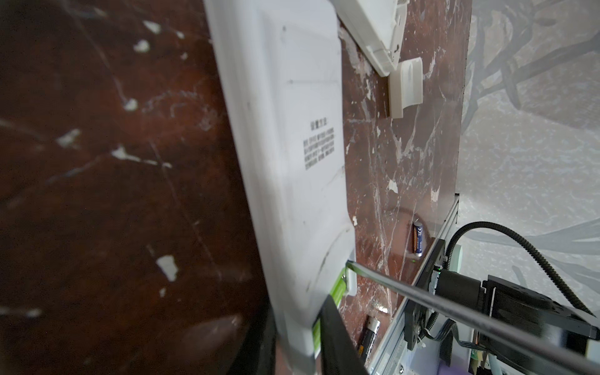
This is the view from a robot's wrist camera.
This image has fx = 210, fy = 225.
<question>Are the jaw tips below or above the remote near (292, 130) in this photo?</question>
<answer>Below.</answer>
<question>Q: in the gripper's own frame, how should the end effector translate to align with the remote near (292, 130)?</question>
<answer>Left: 0.1cm; up: 7.1cm.</answer>
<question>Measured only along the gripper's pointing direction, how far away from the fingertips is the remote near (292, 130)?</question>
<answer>1.3cm.</answer>
